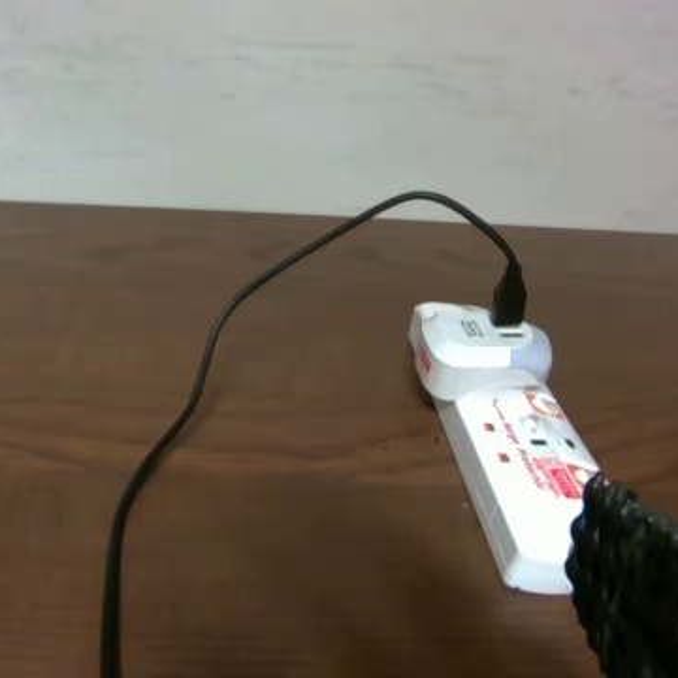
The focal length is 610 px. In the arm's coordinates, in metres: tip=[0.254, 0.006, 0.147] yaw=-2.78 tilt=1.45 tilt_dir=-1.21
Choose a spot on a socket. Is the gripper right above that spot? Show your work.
Socket: pixel (520, 473)
Where the gripper would land: below the image
Gap right in the image ~ 0.126 m
Gap up in the image ~ 0.151 m
Image right, in the arm's axes = (cos(yaw), sin(yaw)) = (cos(-2.78), sin(-2.78)) = (-0.935, -0.354)
Image up, in the arm's axes = (-sin(yaw), cos(yaw)) = (0.354, -0.935)
Move = gap right * image right + gap up * image up = 0.126 * (-0.935, -0.354) + 0.151 * (0.354, -0.935) = (-0.064, -0.186) m
Target = tip + move = (0.254, 0.006) + (-0.064, -0.186) = (0.190, -0.180) m
Length of the move = sqrt((-0.064)**2 + (-0.186)**2) = 0.197 m
Lined up (within 0.02 m)? 0.197 >= 0.02, so no
